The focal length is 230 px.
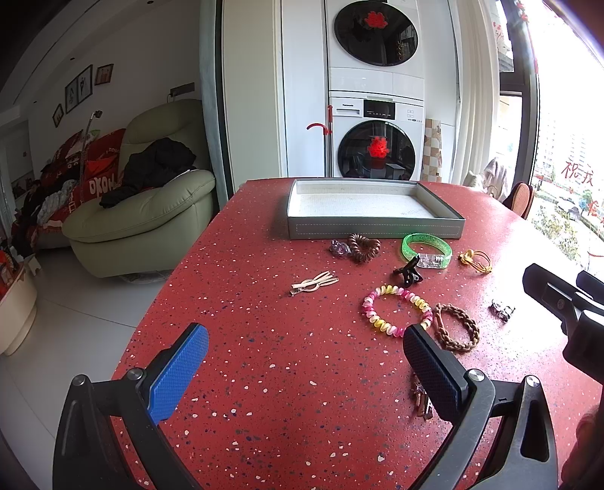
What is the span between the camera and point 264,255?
0.31m

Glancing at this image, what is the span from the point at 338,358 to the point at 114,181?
2.03 metres

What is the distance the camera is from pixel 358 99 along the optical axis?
42.75 inches

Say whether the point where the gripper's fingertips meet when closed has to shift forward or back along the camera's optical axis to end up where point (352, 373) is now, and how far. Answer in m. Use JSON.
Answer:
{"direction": "forward", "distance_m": 0.035}

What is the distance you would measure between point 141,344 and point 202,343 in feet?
0.50

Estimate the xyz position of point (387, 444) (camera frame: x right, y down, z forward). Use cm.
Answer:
(5.6, 12.7, 11.2)

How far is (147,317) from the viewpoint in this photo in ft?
0.71

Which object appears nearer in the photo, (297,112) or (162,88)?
(297,112)

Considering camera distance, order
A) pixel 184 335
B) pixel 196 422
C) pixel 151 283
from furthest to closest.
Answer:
pixel 151 283, pixel 196 422, pixel 184 335

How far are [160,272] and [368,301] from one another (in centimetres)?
122.4

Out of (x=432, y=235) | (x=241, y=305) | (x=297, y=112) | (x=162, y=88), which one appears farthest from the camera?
(x=162, y=88)

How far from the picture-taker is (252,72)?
0.81 meters

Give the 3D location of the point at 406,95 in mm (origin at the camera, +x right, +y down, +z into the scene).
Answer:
(603, -961, 1030)

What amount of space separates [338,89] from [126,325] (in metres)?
1.68

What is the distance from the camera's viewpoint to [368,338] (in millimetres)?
193

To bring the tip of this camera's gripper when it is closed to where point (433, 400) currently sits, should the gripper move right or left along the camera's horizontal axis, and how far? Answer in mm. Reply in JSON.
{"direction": "right", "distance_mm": 51}

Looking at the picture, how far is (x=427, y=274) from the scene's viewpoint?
0.26m

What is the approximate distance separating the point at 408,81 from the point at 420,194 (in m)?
1.08

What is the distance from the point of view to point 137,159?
966mm

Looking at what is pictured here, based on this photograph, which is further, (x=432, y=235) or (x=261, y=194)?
(x=261, y=194)

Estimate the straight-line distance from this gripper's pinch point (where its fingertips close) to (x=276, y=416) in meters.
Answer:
0.08

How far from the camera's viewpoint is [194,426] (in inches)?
4.95

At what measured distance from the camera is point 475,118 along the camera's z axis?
88.0 cm

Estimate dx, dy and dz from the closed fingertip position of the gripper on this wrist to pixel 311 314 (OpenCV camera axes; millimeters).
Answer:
(7, 20, 91)

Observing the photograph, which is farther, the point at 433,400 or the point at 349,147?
the point at 349,147

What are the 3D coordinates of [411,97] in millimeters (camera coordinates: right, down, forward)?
(636, -952, 1035)

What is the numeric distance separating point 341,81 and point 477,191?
0.97 meters
